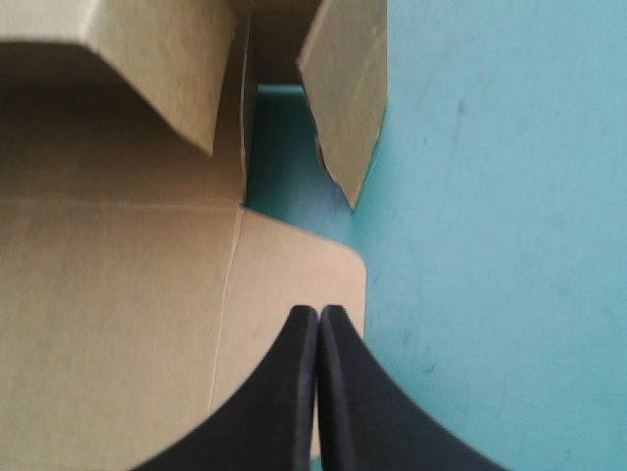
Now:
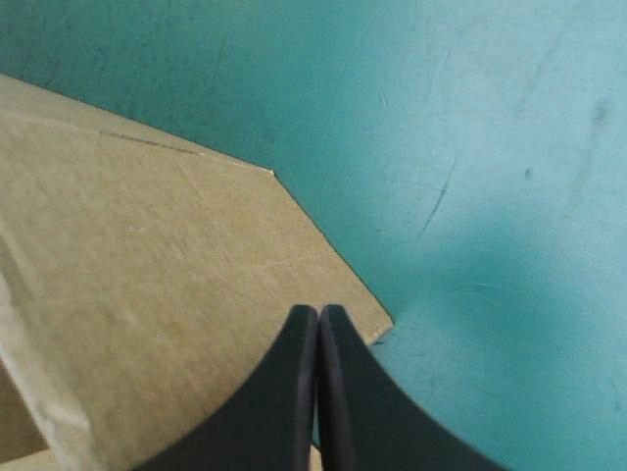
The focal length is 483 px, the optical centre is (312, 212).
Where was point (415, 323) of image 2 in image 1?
[364, 235]
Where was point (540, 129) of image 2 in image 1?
[430, 117]
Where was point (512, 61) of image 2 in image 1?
[411, 82]
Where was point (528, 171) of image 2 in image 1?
[425, 140]
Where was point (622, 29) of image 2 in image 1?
[468, 66]
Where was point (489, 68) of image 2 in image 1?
[398, 85]
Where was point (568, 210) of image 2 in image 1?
[450, 160]
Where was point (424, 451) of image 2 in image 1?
on the gripper
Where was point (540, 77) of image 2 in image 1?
[427, 90]
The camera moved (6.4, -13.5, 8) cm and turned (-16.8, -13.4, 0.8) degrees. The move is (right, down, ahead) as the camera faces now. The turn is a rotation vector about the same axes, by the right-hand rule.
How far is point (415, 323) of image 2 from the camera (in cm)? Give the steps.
Match in image 1: (364, 235)
Lens distortion: small
Without the rotation = (364, 235) rotated by (16.8, 13.4, -0.8) degrees = (487, 86)
Shift in y = 86 - 323 = -237 px
Pixels from centre = 86 - 212 = -126 px
Depth = (focal length * move down - pixels from centre * move ahead) / shift = (483 * (-13.5) - (-126) * 8) / (-237) = (-6520.5 - (-1008)) / (-237) = -5512.5 / (-237) = 23.3 cm
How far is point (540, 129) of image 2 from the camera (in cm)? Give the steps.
Match in image 1: (430, 117)
Lens distortion: small
Without the rotation = (430, 117) rotated by (16.8, 13.4, -0.8) degrees = (580, -66)
Shift in y = -66 - 129 = -195 px
Pixels from centre = -66 - 212 = -278 px
Depth = (focal length * move down - pixels from centre * move ahead) / shift = (483 * (-13.5) - (-278) * 8) / (-195) = (-6520.5 - (-2224)) / (-195) = -4296.5 / (-195) = 22.0 cm
